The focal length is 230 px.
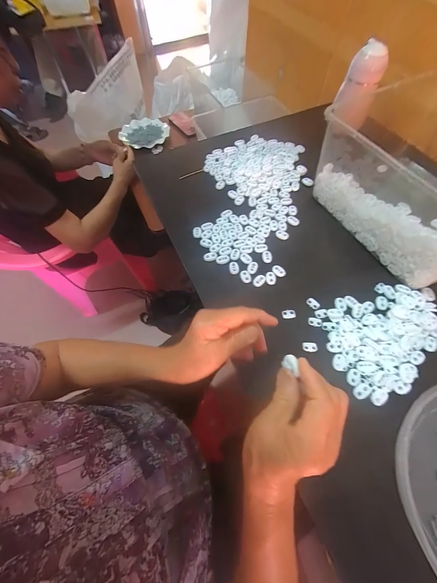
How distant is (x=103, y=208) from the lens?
0.739m

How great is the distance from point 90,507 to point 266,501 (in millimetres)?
152

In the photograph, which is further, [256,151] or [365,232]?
[256,151]

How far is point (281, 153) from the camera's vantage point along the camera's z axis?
512mm

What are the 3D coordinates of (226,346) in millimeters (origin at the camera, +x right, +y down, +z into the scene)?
(9, 59, 250)

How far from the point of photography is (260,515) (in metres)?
0.201

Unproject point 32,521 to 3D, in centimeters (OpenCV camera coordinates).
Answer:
(-12.7, 15.6, 15.9)

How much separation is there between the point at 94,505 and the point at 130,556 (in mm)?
49

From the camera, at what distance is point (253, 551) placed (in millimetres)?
196

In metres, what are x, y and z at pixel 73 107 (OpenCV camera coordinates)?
(-0.698, -0.884, 1.120)

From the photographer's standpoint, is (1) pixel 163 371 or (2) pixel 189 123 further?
(2) pixel 189 123

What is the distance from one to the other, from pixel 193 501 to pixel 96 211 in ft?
2.455

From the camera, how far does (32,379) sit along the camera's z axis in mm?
265

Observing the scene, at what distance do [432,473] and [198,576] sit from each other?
0.309m

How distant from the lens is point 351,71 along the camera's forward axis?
46.8 cm

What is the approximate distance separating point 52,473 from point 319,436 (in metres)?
0.223

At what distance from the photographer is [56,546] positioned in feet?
0.543

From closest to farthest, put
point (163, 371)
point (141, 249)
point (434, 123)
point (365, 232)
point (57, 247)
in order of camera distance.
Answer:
point (163, 371), point (365, 232), point (434, 123), point (57, 247), point (141, 249)

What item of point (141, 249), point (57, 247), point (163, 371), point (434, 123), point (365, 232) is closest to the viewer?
point (163, 371)

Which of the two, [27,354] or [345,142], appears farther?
[345,142]

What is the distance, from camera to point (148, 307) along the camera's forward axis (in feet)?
3.879

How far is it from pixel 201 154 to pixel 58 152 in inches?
26.85

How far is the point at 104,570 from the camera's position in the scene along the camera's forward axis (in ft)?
0.578
